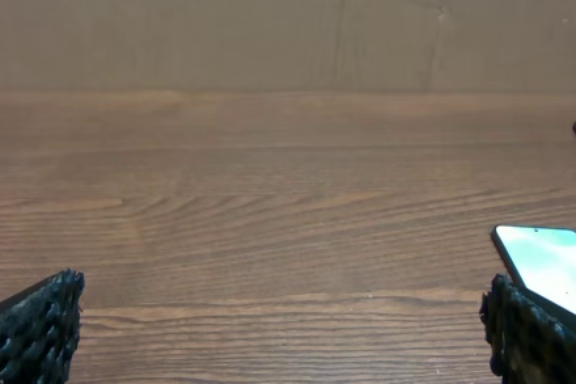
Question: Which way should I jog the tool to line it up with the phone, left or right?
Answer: I'm going with right.

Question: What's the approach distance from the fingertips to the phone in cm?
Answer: Roughly 19 cm ahead of the tips.

